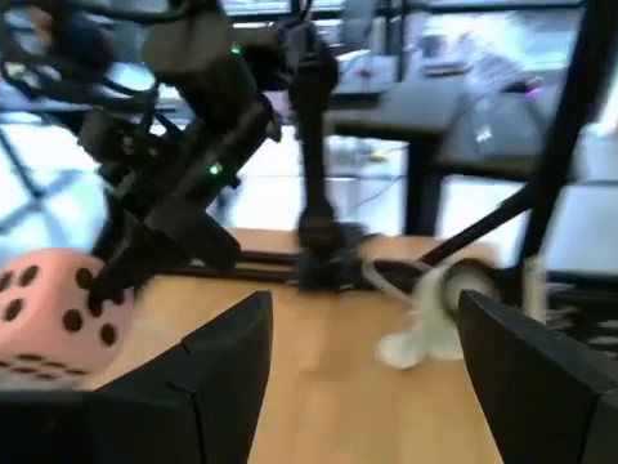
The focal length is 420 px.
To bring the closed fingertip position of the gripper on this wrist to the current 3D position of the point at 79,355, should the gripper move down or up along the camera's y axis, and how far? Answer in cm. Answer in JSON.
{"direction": "down", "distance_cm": 6.8}

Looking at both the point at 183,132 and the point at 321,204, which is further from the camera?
the point at 321,204

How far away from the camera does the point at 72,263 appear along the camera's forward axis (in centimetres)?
31.3

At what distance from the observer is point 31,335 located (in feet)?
0.922

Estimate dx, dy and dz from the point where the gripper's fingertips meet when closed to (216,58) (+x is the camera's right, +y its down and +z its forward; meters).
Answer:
(-0.078, -0.141, 0.184)

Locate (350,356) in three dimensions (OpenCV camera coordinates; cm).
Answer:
(7.5, 22.1, 73.7)

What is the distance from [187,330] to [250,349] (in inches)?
29.19

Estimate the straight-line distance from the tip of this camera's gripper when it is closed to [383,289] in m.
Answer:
0.742

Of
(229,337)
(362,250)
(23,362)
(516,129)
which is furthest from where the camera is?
(516,129)

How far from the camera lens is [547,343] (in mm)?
74

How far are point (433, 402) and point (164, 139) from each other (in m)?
0.574

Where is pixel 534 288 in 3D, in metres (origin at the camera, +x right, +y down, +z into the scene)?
(0.454, 0.113, 0.816)

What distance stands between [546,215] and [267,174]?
2.513m

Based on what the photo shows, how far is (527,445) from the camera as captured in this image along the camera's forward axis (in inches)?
2.93

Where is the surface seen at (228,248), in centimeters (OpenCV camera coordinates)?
(-6.0, 1.2, 31.2)

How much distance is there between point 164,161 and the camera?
0.322 m

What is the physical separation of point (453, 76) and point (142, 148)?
1.457m

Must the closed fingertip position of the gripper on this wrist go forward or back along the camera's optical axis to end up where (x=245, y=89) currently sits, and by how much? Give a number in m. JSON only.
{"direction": "forward", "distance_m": 0.202}

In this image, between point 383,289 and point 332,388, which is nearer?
point 332,388

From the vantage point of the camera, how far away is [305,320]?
0.806m

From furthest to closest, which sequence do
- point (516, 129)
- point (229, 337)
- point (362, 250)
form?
point (516, 129), point (362, 250), point (229, 337)

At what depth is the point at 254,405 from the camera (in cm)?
8.8

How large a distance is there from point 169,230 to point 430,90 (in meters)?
1.278

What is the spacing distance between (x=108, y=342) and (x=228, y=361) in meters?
0.295

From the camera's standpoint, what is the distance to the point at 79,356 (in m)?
0.303

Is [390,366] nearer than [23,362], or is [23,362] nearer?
[23,362]

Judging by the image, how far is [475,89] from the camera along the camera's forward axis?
151.4 centimetres
